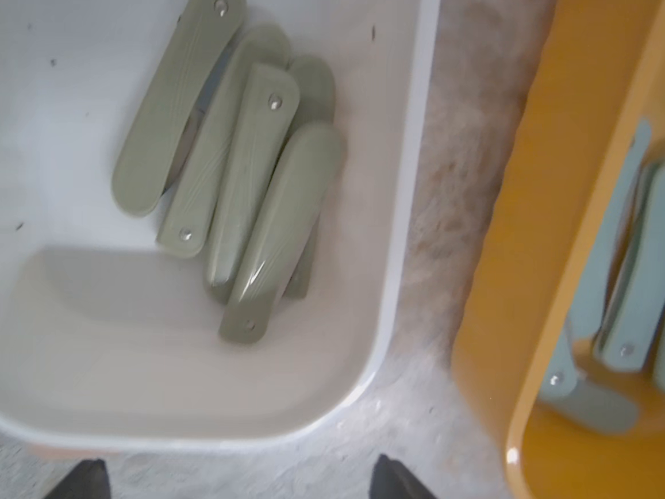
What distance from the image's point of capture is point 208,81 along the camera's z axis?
0.506 ft

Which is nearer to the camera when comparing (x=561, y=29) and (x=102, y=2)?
(x=102, y=2)

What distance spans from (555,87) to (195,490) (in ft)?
0.828

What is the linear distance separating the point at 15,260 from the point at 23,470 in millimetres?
122

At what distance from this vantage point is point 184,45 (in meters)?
0.148

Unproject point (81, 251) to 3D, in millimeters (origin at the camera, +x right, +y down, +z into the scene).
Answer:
(-120, 1, 163)

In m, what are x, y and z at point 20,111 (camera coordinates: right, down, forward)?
(-0.135, -0.057, 0.143)

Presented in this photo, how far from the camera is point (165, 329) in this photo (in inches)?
7.15

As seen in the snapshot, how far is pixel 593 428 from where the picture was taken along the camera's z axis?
23.8cm

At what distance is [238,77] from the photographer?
6.06 inches

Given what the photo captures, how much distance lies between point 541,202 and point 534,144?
2.7cm

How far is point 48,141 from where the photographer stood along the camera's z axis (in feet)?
0.491

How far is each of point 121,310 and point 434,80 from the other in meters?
0.177

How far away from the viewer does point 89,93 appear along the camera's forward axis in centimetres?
14.9

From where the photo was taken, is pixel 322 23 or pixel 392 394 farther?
pixel 392 394

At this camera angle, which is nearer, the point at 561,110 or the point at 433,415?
the point at 561,110

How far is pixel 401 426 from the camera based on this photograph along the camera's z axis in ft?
0.747

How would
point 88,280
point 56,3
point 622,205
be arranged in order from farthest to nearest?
point 622,205 > point 88,280 > point 56,3

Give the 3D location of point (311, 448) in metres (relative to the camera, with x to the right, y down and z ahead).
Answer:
(-0.014, 0.105, 0.220)

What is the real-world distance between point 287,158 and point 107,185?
0.275ft

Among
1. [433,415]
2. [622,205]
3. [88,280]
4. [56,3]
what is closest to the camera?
[56,3]

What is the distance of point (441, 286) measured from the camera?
0.689 feet

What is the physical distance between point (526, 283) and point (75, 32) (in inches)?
7.95
